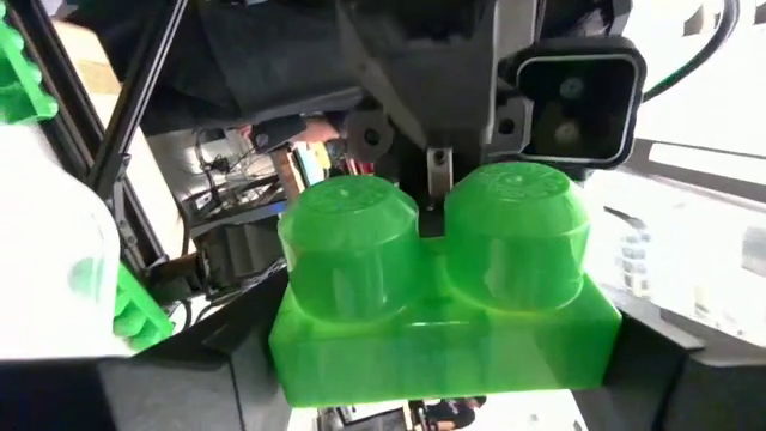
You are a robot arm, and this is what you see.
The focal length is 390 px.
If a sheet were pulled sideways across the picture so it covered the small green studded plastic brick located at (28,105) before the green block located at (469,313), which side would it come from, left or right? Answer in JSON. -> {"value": "left"}
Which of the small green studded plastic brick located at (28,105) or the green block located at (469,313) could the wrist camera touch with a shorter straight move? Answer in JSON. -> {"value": "the green block"}
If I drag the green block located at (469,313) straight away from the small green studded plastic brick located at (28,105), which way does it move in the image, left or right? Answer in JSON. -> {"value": "right"}
